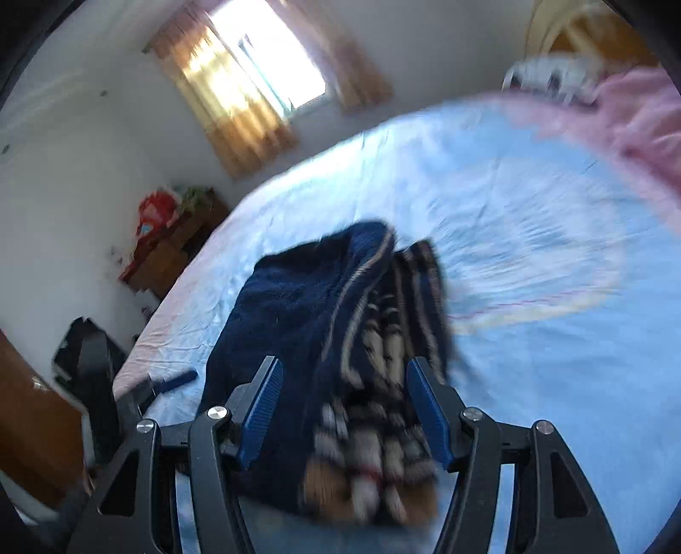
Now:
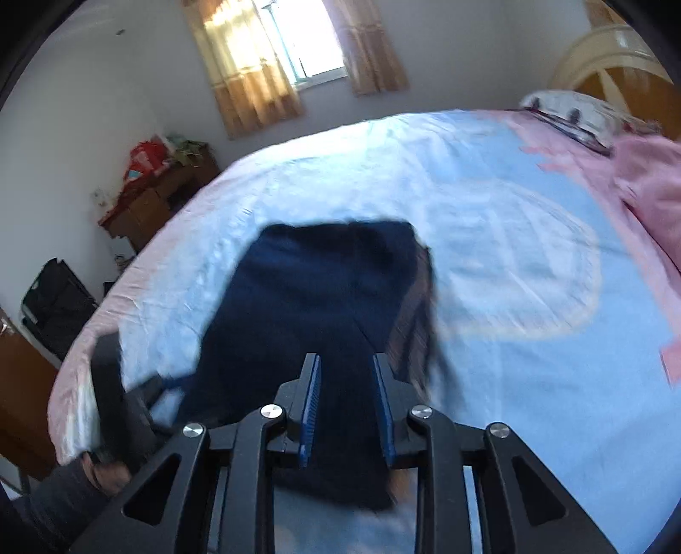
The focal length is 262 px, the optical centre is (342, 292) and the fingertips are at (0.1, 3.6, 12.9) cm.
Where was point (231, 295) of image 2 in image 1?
[228, 327]
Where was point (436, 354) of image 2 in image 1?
[454, 353]
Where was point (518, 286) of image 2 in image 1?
[533, 261]
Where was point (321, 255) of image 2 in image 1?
[307, 273]
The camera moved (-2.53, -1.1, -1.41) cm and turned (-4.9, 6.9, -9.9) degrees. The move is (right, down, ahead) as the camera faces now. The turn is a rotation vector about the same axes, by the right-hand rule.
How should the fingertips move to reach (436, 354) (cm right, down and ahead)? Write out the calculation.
Match in image 1: (454, 353)
Lens distortion: small
Without the rotation = (454, 353) rotated by (4.9, -6.9, 9.9) degrees = (407, 342)
Disparity in x = 407 - 436 = -29 px
Pixels from centre = 407 - 342 = 65 px
Depth = (focal length × move right - pixels from centre × move ahead) / disparity = (262 × (-2.53) - 65 × (-1.41)) / (-29) = (-662.86 - (-91.65)) / (-29) = -571.21 / (-29) = 19.7 cm
Right of the camera ≈ 7.5 cm
Down from the camera ≈ 5.0 cm
From the fingertips = (right, down, depth) - fingertips = (7.5, 5.0, 19.7) - (0.1, 3.6, 12.9) = (7.4, 1.4, 6.8) cm
Would the fingertips close on that exact spot? no
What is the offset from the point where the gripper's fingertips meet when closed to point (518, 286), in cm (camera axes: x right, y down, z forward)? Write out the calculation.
Match in image 1: (533, 261)
Lens distortion: too large to triangulate
Estimated depth ≈ 22.3 cm
Right of the camera ≈ 17.9 cm
Down from the camera ≈ -0.6 cm
From the fingertips = (right, down, depth) - fingertips = (17.9, -0.6, 22.3) - (0.1, 3.6, 12.9) = (17.8, -4.2, 9.4) cm
Would the fingertips close on that exact spot? no
